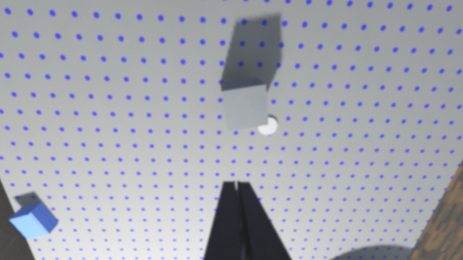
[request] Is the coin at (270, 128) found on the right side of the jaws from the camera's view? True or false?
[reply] true
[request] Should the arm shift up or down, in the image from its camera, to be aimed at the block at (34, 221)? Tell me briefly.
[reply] Nudge it down.
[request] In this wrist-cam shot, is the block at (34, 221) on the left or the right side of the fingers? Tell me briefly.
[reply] I'm going with left.
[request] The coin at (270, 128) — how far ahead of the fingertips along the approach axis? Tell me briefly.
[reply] About 9.8 cm along the axis.
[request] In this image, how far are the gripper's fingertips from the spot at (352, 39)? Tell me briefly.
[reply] I'd put it at 17.3 cm.
